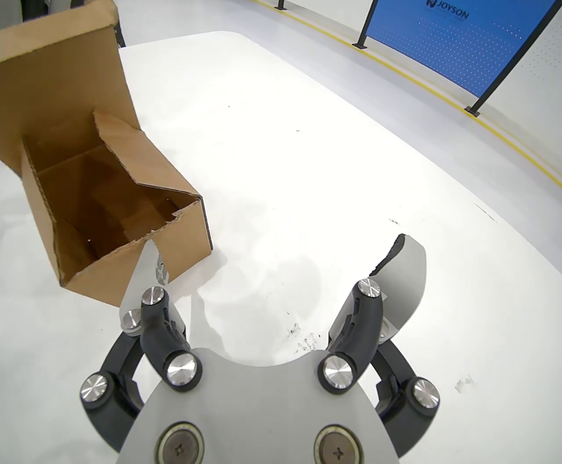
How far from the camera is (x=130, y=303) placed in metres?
0.08

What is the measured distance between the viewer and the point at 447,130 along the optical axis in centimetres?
170.7

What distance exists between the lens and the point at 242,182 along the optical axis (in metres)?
0.24

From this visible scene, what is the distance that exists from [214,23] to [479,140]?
114.72 inches

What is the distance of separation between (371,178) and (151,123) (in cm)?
30.5

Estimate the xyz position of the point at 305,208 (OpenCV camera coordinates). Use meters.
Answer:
(0.024, -0.024, 0.239)

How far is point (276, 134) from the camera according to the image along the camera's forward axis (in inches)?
11.57

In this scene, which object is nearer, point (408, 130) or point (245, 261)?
point (245, 261)

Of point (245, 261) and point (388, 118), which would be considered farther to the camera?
point (388, 118)

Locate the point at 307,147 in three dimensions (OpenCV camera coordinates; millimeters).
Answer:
(33, -114, 290)

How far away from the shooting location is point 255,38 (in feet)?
6.81

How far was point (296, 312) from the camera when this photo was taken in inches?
7.24

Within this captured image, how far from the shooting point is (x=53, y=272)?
0.543 ft

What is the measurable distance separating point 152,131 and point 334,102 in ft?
0.96

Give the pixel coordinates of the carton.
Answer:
(109, 184)

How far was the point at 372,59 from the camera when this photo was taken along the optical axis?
2.21 meters

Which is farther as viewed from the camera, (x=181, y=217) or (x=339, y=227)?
(x=339, y=227)

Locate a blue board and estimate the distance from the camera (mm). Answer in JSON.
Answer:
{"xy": [461, 44], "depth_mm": 1717}

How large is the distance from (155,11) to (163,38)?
922 mm
